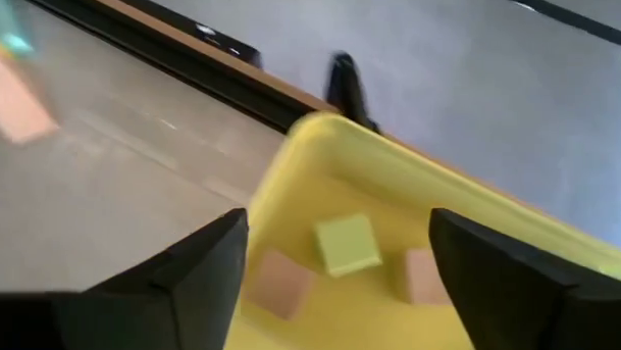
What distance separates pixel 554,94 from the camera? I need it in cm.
Approx. 123.5 centimetres

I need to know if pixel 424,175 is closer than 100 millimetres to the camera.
No

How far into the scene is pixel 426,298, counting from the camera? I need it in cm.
Approx. 17.9 centimetres

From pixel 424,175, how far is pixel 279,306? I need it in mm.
Approx. 102 millimetres

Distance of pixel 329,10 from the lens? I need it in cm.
Approx. 130.6 centimetres

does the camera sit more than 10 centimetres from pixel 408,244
Yes

